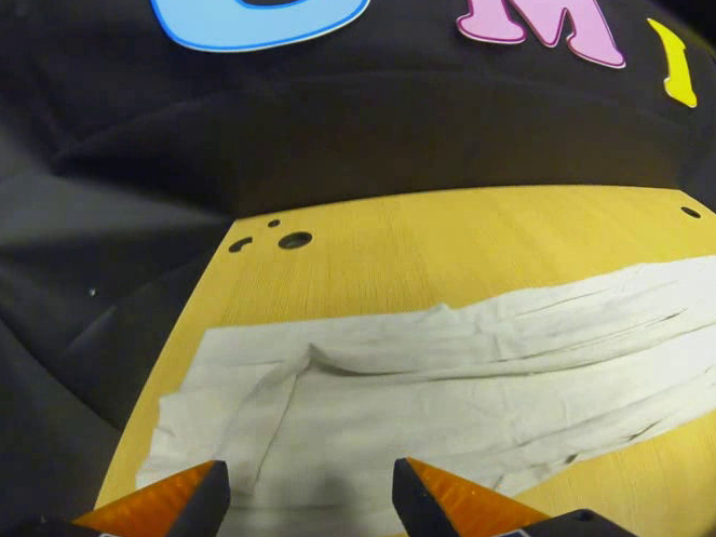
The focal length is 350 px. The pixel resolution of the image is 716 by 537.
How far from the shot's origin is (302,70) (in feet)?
1.403

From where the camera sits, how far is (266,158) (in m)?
0.556

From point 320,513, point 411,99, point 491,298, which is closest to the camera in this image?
point 320,513

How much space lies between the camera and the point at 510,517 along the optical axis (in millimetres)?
75

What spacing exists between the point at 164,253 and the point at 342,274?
0.422 meters

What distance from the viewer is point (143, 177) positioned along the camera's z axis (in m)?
0.535

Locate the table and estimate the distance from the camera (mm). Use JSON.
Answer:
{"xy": [567, 225], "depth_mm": 505}

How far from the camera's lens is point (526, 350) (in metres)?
0.282

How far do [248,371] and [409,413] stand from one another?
0.163 meters

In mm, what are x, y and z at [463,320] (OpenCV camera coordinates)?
(108, 56, 335)

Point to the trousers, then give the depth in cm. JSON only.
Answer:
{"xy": [459, 392], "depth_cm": 25.6}

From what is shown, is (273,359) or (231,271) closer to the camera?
(273,359)

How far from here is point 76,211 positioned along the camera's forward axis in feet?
1.609

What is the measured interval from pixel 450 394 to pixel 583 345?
0.487ft

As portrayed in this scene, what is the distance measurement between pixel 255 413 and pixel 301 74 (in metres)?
0.499

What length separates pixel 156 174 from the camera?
53.7 cm

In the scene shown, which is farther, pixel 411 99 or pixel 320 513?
pixel 411 99

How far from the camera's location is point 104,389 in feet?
1.562

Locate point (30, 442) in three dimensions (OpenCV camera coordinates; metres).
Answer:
(-0.481, 0.280, 0.272)
